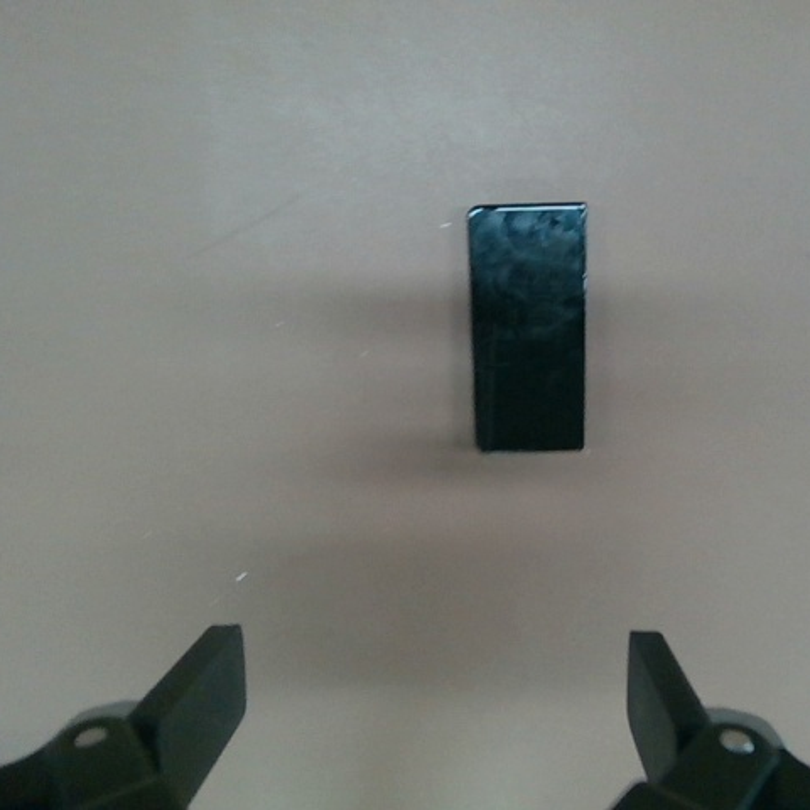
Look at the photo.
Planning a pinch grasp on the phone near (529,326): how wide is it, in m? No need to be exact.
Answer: 0.07
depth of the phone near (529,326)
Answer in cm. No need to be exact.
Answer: 40
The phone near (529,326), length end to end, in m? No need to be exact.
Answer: 0.15
